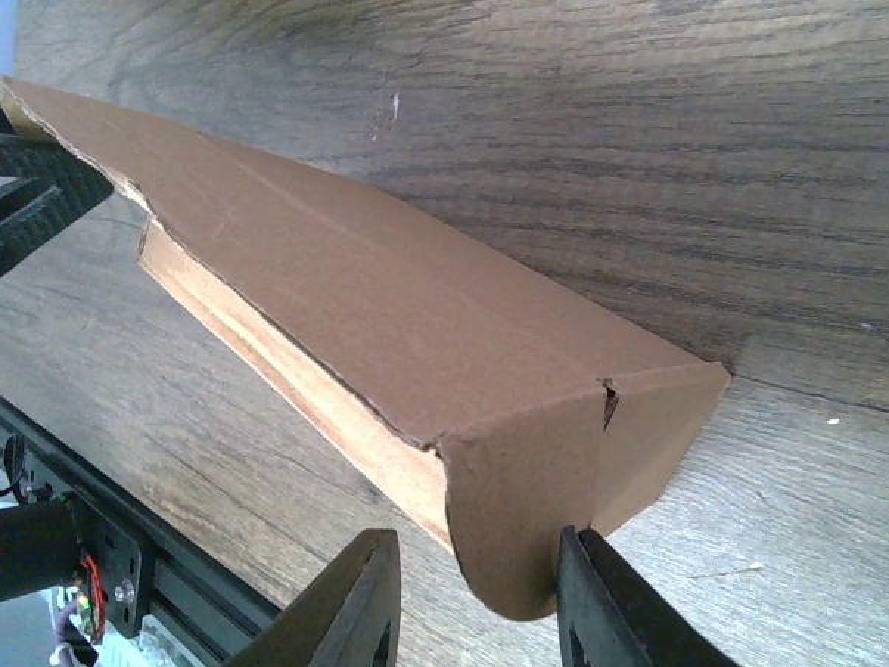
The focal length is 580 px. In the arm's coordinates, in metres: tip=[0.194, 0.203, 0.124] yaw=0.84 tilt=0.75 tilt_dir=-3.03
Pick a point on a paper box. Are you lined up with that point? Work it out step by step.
Paper box: pixel (512, 412)
Spot straight below the gripper: (623, 495)
Gap right in the picture ≈ 0.011 m (measured parallel to the ground, though from here the point appears left of the landing spot)
Gap up in the picture ≈ 0.026 m
Picture right, in the arm's axes = (cos(yaw), sin(yaw)) = (cos(0.84), sin(0.84)) = (0.667, 0.745)
Picture up, in the arm's axes = (-sin(yaw), cos(yaw)) = (-0.745, 0.667)
Move = gap right × picture right + gap up × picture up = 0.011 × (0.667, 0.745) + 0.026 × (-0.745, 0.667) = (-0.012, 0.026) m
New position = tip + move = (0.194, 0.203) + (-0.012, 0.026) = (0.182, 0.229) m
Length of the move = √((-0.012)² + 0.026²) = 0.029 m
Lined up (within 0.02 m)? 0.029 ≥ 0.02, so no
